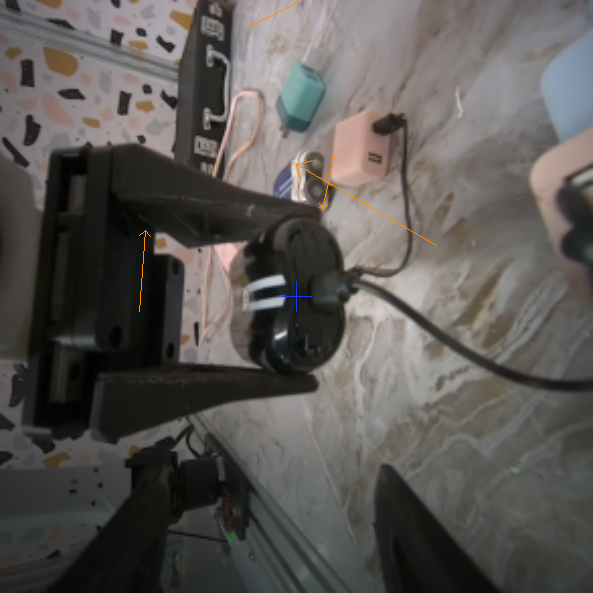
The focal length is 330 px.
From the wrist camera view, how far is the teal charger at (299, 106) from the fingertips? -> approximately 31.2 cm
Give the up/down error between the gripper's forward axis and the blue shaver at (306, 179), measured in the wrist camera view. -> up by 4.3 cm
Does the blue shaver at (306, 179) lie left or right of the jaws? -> right
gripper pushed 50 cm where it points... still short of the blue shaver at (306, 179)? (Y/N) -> N
